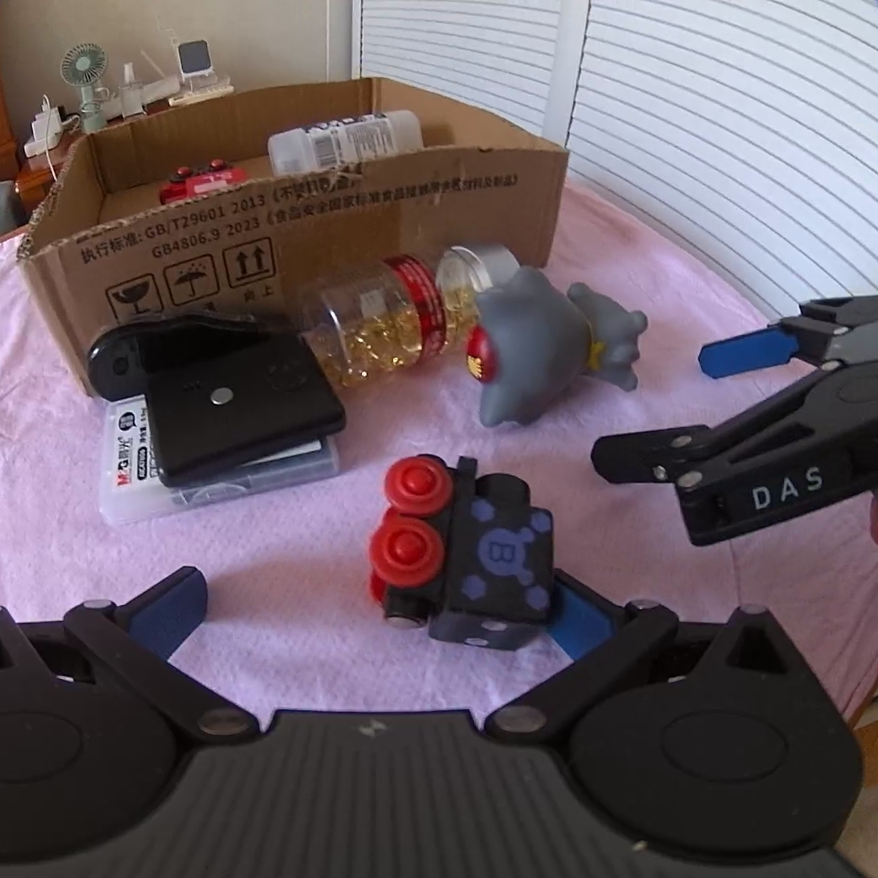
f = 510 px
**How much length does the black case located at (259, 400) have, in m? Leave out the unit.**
0.066

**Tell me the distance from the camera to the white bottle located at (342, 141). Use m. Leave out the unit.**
0.254

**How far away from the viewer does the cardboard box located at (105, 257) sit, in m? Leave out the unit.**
0.156

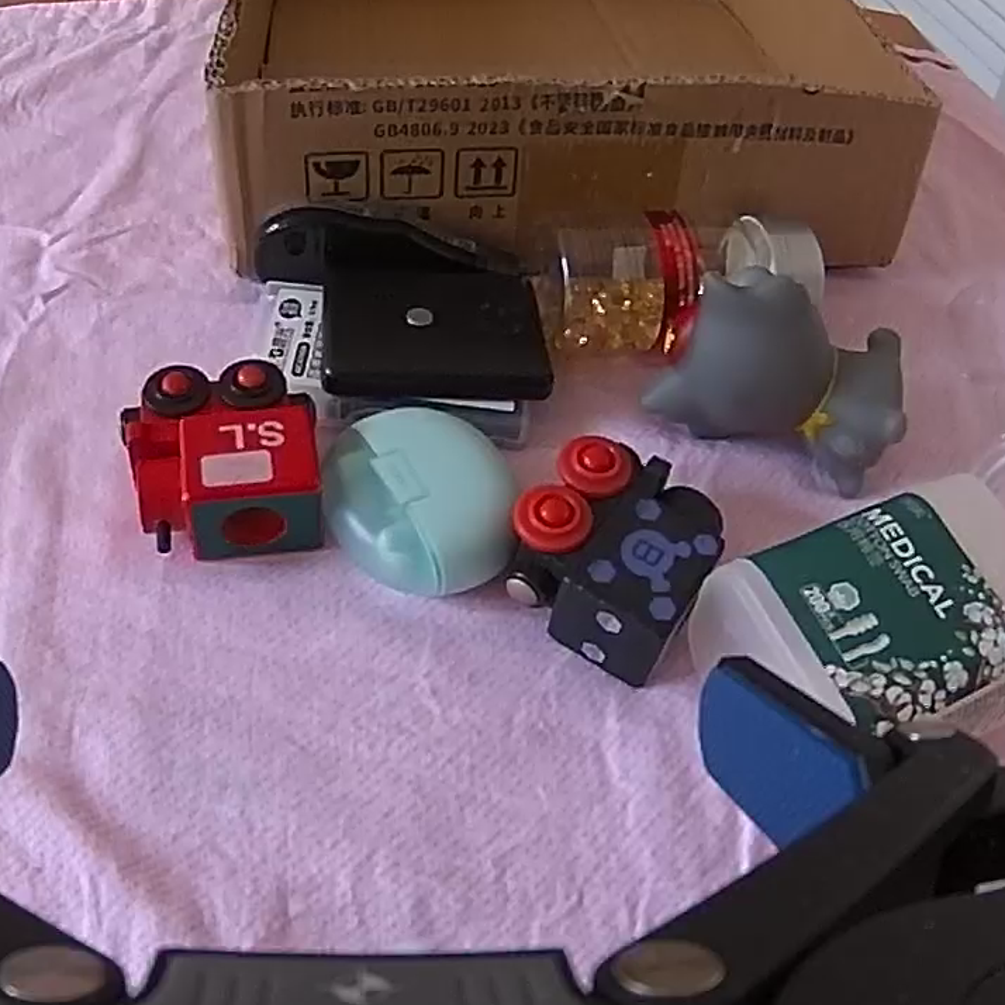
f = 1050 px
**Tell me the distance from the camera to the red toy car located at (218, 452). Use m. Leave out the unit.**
0.271

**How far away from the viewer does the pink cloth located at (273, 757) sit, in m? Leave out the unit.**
0.239

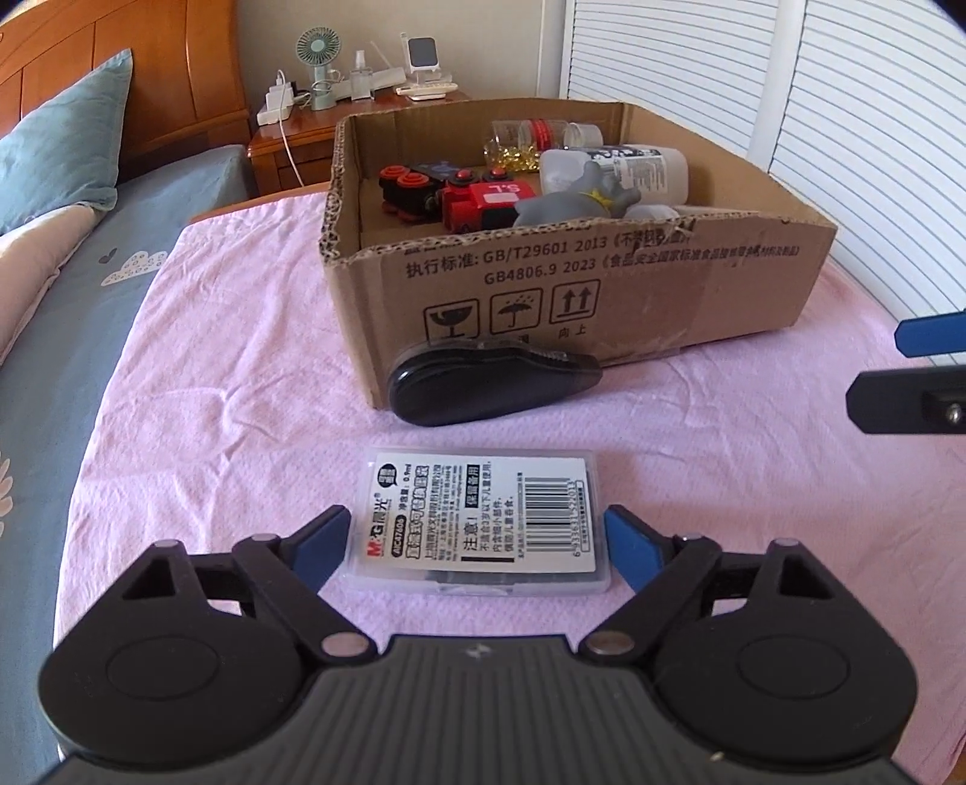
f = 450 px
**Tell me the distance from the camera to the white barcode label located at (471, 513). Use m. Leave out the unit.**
0.149

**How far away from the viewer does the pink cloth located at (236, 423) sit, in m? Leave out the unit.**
0.185

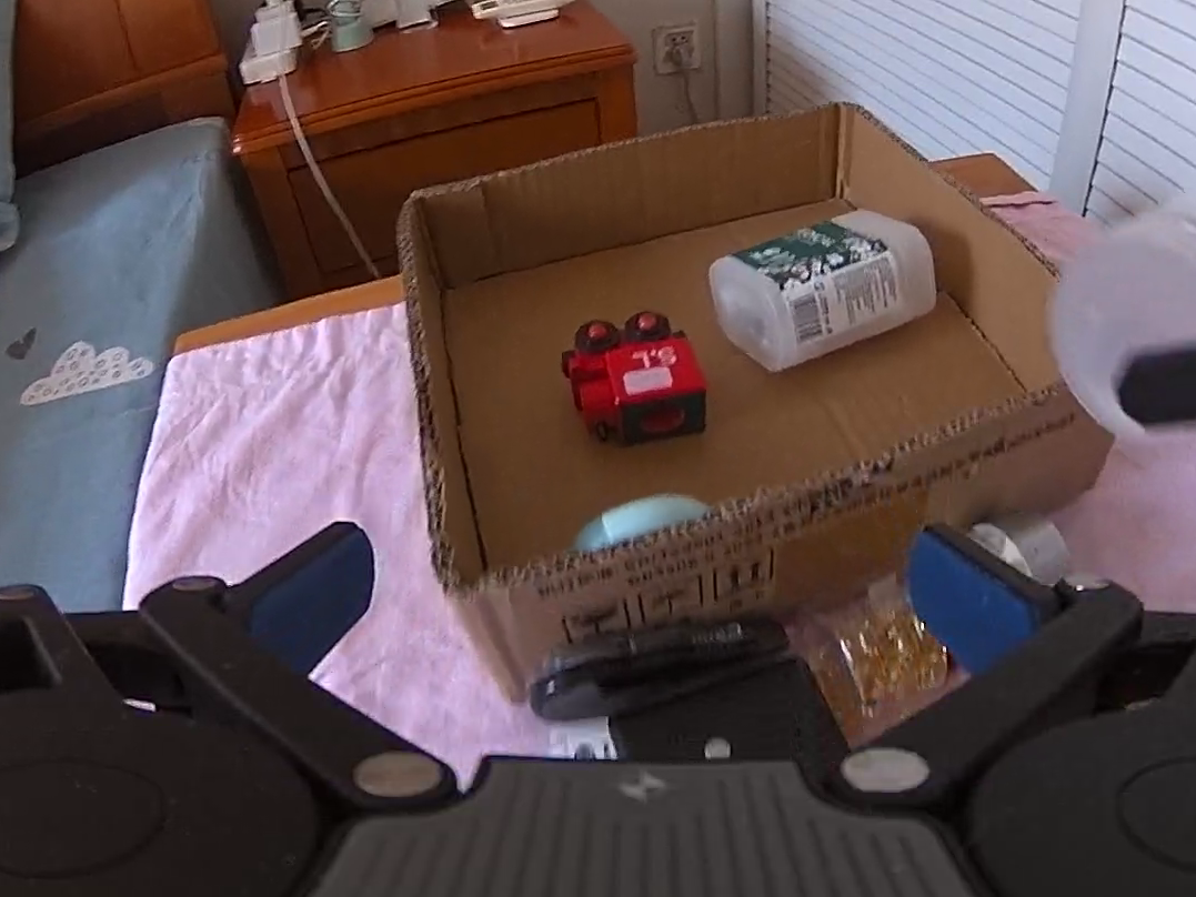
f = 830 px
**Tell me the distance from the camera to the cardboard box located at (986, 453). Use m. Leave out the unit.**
0.255

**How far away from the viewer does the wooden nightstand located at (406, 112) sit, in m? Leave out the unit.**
0.877

